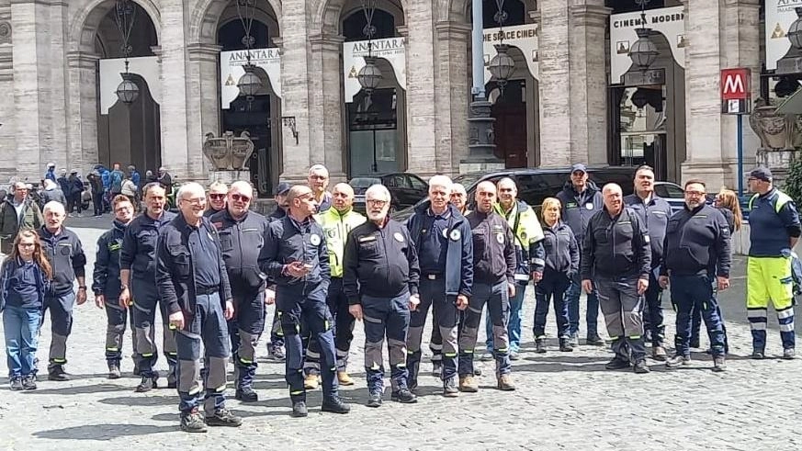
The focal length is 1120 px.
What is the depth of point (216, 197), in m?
9.844
